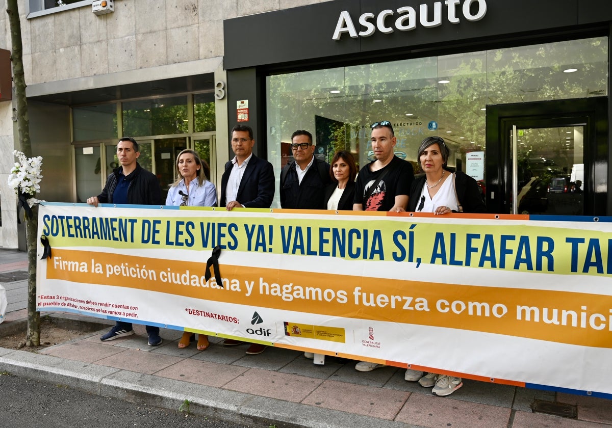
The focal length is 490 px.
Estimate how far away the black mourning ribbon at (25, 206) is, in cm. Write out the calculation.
Endpoints: (24, 193), (25, 219)
Actual size ~ 28.0 cm
Apparent size = sqrt((25 - 24)**2 + (219 - 193)**2) = 26 px
Depth = focal length * actual size / apparent size = 490 * 28.0 / 26 = 527.7 cm
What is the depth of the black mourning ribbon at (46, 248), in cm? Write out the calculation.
Endpoints: (44, 234), (45, 259)
Actual size ~ 27.5 cm
Apparent size = sqrt((45 - 44)**2 + (259 - 234)**2) = 25 px
Depth = focal length * actual size / apparent size = 490 * 27.5 / 25 = 539.0 cm
